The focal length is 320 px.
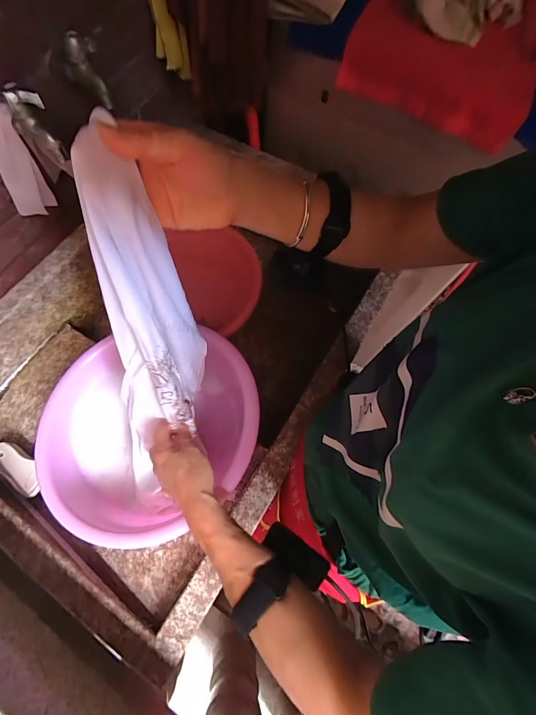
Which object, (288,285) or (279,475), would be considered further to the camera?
(288,285)

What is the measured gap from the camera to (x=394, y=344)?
328 millimetres

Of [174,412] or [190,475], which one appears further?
[174,412]

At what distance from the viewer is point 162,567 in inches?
17.30

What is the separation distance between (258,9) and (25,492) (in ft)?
3.028

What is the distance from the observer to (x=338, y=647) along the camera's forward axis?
24.9 cm

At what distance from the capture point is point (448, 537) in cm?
19.8

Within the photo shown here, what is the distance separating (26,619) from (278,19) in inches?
41.81

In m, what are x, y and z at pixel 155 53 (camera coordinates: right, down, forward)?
(-0.216, -0.559, 0.607)

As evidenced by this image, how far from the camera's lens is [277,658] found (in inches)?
9.41

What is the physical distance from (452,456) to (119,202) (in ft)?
0.910

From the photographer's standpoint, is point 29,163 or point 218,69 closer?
point 29,163

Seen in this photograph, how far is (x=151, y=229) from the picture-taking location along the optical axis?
263 millimetres

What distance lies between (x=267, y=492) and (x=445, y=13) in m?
0.873

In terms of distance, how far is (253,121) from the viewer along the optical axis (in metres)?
0.778

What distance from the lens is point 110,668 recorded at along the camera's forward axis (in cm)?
37.3

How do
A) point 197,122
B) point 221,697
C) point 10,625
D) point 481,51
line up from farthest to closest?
point 197,122, point 481,51, point 221,697, point 10,625

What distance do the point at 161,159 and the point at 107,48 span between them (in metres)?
0.565

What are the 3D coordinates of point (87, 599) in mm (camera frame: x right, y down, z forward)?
(-242, 325, 383)

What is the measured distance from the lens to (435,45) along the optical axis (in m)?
0.631

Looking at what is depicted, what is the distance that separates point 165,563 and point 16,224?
0.608 metres

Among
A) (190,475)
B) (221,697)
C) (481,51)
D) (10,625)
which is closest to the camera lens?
(190,475)

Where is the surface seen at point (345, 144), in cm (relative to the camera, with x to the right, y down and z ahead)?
(16.8, -48.6, 79.3)
